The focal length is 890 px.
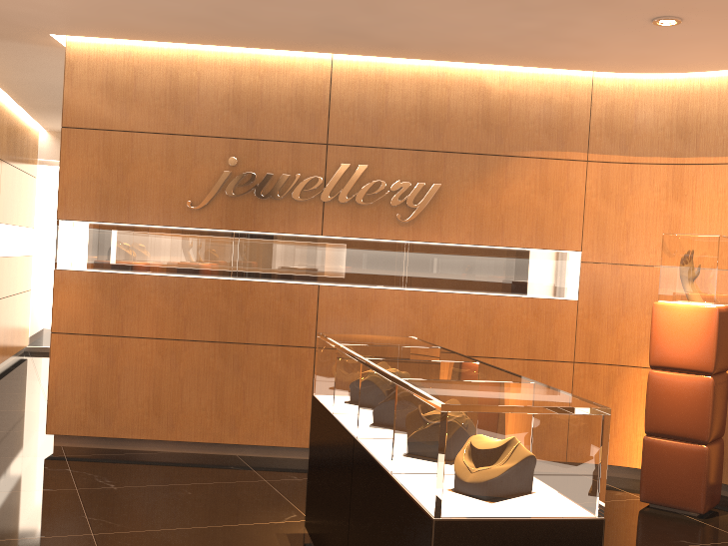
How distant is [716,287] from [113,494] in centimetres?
438

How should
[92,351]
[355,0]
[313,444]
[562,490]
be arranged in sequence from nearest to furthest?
1. [562,490]
2. [313,444]
3. [355,0]
4. [92,351]

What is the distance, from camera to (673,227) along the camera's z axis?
7.14 meters

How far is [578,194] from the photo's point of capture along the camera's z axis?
7292 millimetres

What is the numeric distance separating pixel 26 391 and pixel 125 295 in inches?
131

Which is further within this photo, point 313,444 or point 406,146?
point 406,146

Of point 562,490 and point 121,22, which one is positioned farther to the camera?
point 121,22

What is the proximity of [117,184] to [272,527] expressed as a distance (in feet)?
10.6

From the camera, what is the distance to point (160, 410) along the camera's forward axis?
7226 mm

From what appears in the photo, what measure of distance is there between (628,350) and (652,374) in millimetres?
869

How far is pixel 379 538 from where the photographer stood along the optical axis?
3.50 m

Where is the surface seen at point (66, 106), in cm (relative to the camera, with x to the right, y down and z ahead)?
(-240, -134, 717)

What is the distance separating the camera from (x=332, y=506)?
14.8 ft

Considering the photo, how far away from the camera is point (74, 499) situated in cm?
577

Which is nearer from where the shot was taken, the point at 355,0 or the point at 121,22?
the point at 355,0

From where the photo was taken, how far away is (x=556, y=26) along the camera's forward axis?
5.93 metres

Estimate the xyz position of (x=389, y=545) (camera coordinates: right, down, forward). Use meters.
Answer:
(0.10, 1.03, 3.35)

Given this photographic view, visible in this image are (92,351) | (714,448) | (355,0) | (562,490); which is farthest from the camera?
(92,351)

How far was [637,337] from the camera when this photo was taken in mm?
7240

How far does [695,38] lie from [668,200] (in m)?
1.54

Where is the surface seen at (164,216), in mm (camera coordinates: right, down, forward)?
(-1620, -461, 7201)

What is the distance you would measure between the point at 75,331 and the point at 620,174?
4.63m

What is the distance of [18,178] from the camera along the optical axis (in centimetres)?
1167
